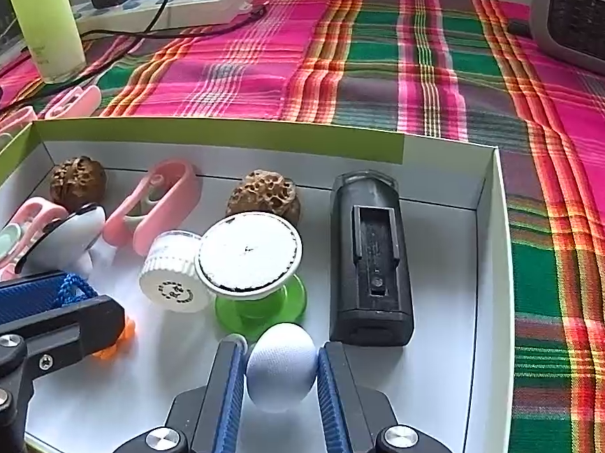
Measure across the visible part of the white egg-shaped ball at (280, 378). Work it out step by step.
True size ≈ 2.5 cm
Opposite edges: (276, 411), (287, 323)
Size in the image = √((287 − 276)² + (411 − 323)²) = 89 px
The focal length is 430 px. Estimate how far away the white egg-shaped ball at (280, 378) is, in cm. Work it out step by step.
Distance from the camera = focal length × true size / size in the image = 430 × 2.5 / 89 = 12.1 cm
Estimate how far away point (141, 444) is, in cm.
7.5
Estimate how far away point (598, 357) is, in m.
0.121
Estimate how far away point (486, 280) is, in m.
0.138
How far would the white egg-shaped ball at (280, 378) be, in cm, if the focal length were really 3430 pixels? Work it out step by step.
Distance from the camera = focal length × true size / size in the image = 3430 × 2.5 / 89 = 96.3 cm
